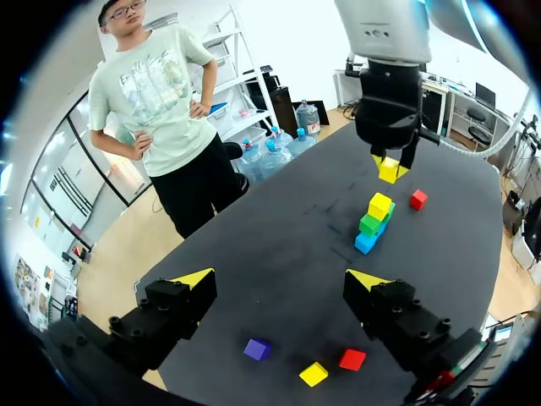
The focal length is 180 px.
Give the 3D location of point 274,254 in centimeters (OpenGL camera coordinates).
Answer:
(-1.0, -9.6, -35.3)

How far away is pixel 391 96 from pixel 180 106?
0.577m

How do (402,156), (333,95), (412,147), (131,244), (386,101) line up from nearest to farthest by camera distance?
(386,101), (412,147), (402,156), (131,244), (333,95)

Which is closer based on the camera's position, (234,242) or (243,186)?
(234,242)

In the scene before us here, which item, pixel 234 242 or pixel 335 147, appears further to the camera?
pixel 335 147

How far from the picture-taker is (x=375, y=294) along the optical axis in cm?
6.4

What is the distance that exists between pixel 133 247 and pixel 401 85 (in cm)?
256.5

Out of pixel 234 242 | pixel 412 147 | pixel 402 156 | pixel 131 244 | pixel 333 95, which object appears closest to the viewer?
pixel 412 147

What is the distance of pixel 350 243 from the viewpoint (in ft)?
1.060

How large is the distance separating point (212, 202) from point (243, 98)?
59.06 inches

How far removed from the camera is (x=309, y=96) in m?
2.186

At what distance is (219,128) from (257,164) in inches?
17.68

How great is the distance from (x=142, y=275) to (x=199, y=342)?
1717 millimetres

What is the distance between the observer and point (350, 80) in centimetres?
223.5

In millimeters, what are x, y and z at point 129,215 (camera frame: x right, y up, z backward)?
(-2510, -145, -2212)

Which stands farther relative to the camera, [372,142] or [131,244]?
[131,244]

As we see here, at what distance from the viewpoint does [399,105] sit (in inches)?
5.32

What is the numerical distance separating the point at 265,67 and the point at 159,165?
175.1 centimetres

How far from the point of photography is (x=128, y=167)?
2300 millimetres

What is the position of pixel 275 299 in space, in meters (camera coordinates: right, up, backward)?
(-0.006, -0.167, -0.289)

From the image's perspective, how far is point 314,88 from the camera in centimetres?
213.4

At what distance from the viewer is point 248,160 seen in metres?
1.396

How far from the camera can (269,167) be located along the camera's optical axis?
130.6 cm
